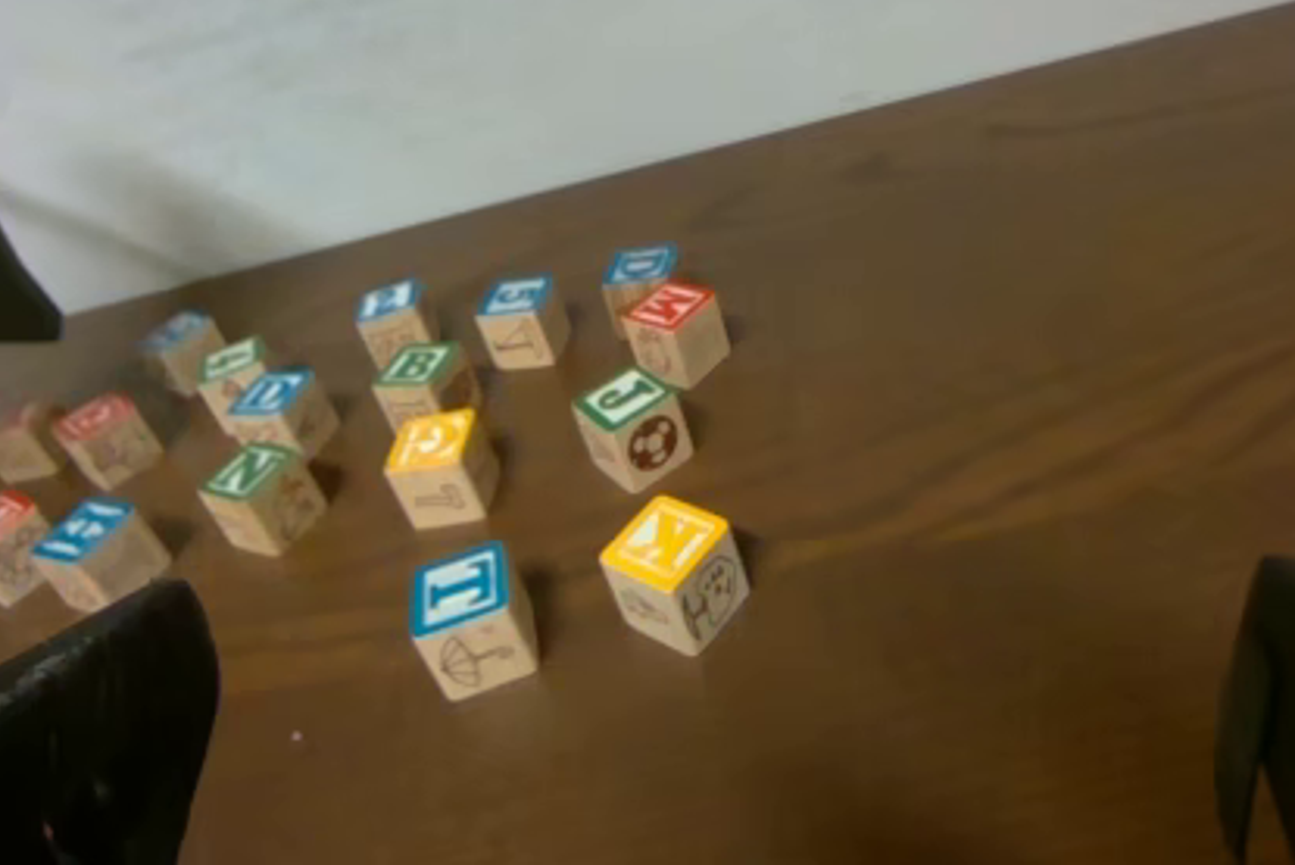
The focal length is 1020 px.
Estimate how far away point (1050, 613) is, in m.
0.284
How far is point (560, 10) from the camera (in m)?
0.579
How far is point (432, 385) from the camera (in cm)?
41.3
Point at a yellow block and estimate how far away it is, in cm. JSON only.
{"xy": [675, 532], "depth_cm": 30.3}
